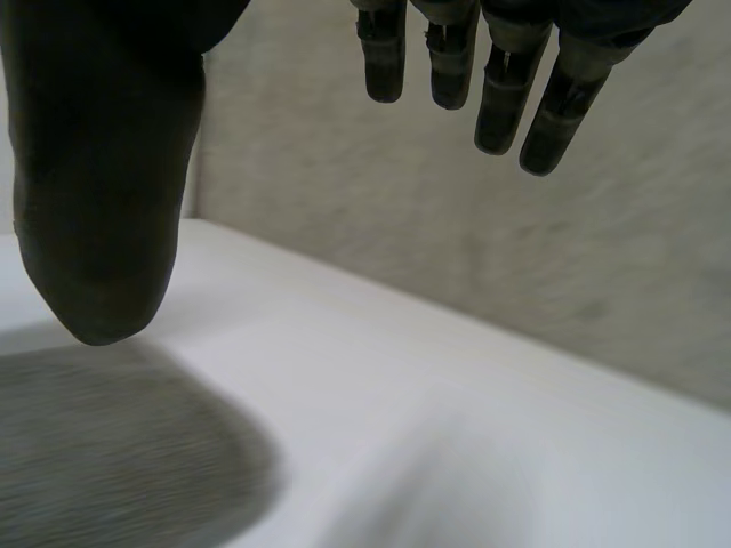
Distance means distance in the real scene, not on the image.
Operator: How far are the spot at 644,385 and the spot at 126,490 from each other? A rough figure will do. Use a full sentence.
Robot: Going straight from the spot at 644,385 to the spot at 126,490 covers 23 inches.
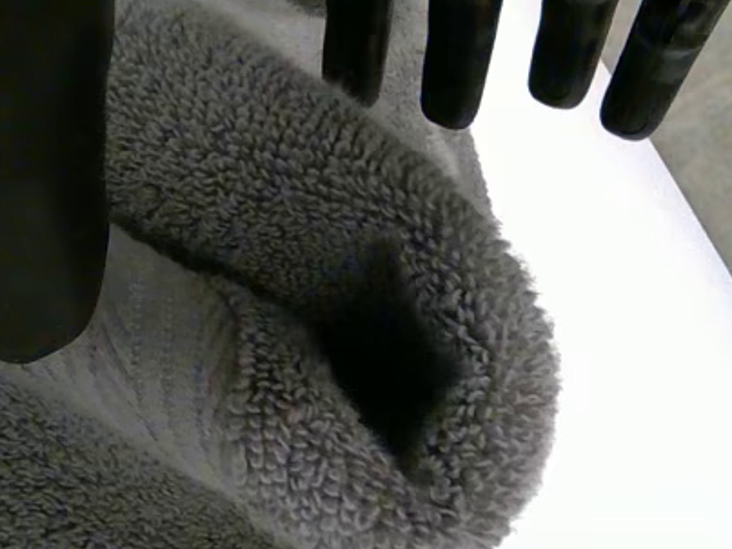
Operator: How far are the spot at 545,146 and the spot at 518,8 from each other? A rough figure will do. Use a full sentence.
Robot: Going straight from the spot at 545,146 to the spot at 518,8 covers 7 inches.
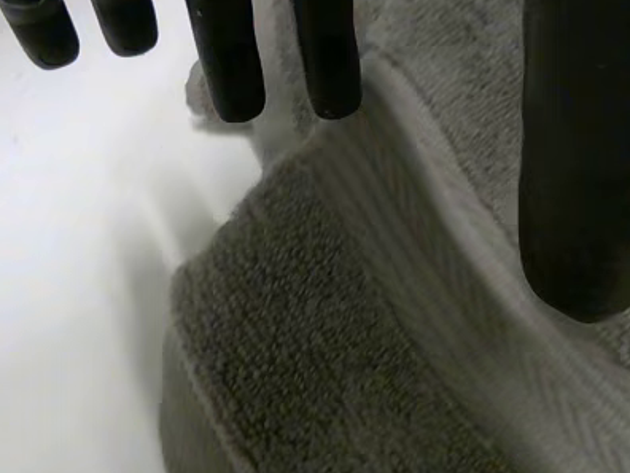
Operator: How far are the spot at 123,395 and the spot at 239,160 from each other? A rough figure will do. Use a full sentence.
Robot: Going straight from the spot at 123,395 to the spot at 239,160 covers 4 inches.
